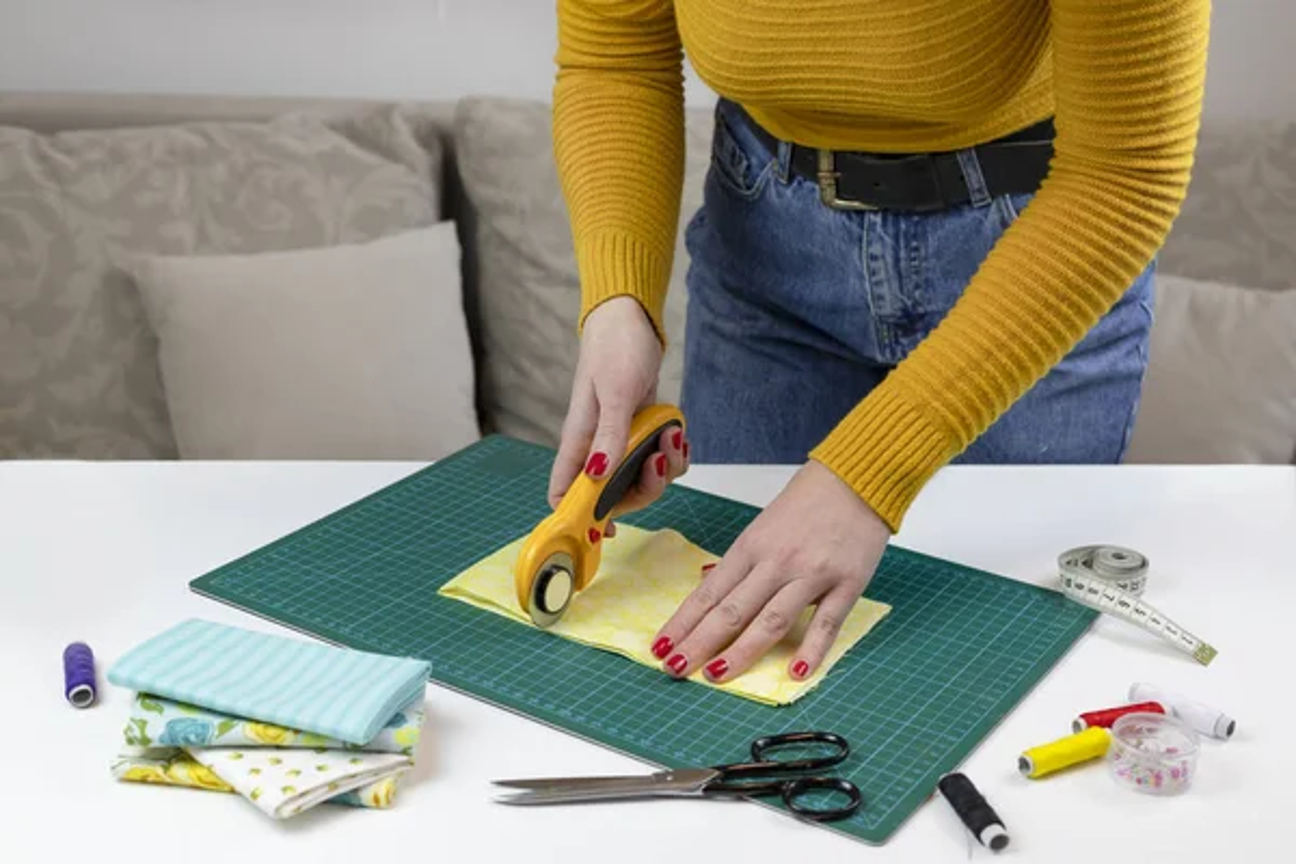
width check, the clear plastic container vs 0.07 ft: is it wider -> Yes.
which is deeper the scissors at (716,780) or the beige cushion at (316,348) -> beige cushion
